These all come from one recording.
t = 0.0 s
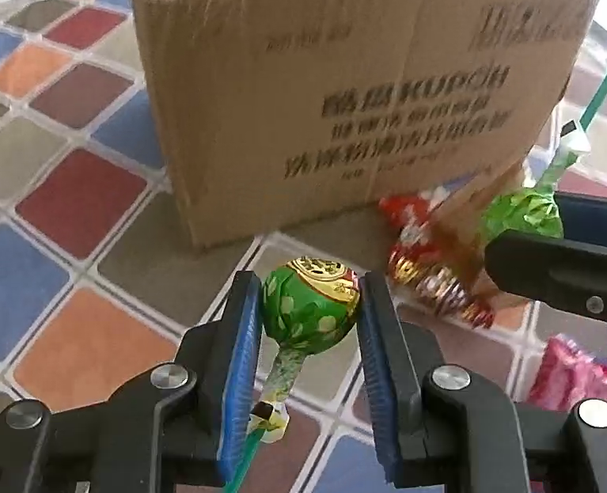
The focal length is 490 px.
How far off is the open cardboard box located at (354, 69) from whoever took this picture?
about 18.4cm
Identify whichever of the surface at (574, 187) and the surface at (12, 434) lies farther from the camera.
the surface at (574, 187)
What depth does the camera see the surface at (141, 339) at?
about 23.0cm
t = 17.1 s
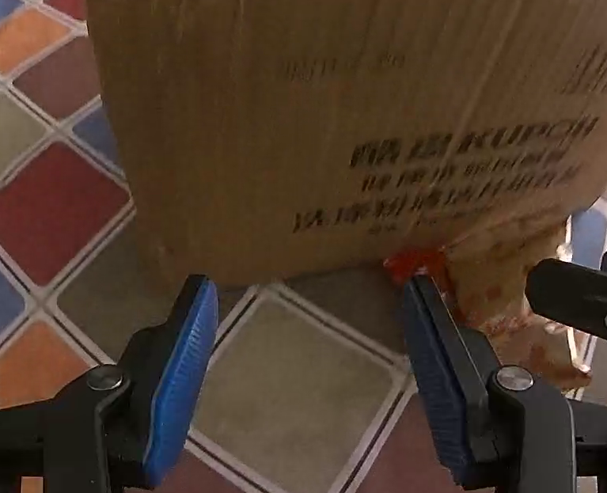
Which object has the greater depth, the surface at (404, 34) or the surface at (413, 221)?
the surface at (413, 221)
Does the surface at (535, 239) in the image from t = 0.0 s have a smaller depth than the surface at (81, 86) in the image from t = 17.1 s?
yes
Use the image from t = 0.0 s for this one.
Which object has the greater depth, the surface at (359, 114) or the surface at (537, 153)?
the surface at (537, 153)
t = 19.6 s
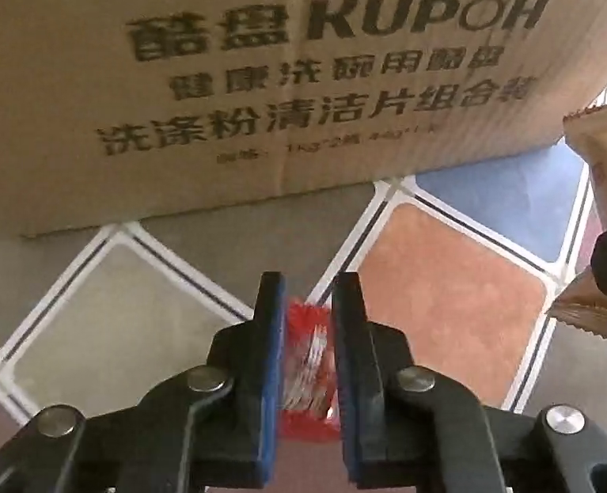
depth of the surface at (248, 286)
about 16.3cm
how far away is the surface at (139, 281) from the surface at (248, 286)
about 3.8cm
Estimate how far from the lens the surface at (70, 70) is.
about 9.1cm
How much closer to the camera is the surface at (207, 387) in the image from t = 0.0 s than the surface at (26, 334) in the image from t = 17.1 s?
10.8cm
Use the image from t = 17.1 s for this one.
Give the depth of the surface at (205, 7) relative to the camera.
about 8.7cm
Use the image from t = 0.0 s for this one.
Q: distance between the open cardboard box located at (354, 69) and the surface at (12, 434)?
about 17.1cm
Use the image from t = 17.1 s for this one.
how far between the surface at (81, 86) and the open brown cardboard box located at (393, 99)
about 23.1cm
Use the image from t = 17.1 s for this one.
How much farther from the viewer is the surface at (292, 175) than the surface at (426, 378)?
about 4.7cm
